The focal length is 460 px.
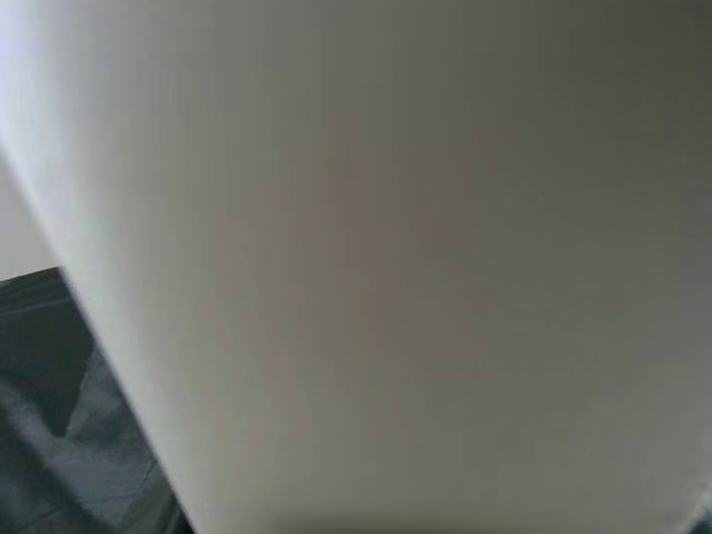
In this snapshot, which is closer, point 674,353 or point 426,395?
point 674,353

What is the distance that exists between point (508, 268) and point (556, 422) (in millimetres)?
25

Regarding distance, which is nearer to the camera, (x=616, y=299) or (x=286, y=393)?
(x=616, y=299)

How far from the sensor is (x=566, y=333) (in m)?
0.073

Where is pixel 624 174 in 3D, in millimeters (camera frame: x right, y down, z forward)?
(27, -9, 46)

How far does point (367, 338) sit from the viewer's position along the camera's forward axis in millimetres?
86

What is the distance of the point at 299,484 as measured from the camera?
101mm

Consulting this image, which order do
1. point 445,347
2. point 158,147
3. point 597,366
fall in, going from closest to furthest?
point 158,147, point 597,366, point 445,347

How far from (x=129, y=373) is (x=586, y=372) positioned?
7.5cm

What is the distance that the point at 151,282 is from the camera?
2.66 inches

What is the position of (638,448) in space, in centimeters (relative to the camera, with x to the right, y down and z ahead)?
(3.7, 2.5, 6.1)

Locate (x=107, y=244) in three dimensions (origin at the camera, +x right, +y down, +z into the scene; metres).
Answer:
(-0.026, -0.002, 0.047)

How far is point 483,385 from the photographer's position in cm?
8.4

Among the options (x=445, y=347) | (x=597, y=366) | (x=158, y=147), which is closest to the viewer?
(x=158, y=147)

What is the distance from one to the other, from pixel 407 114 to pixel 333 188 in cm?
1.7

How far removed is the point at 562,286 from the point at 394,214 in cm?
2.9

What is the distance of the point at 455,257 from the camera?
0.251ft

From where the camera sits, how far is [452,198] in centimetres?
6.7

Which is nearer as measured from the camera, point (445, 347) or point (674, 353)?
point (674, 353)

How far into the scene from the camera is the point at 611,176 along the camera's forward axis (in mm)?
48

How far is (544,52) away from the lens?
0.035 meters

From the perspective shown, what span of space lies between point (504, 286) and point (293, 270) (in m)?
0.037

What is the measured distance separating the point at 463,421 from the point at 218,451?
50 millimetres
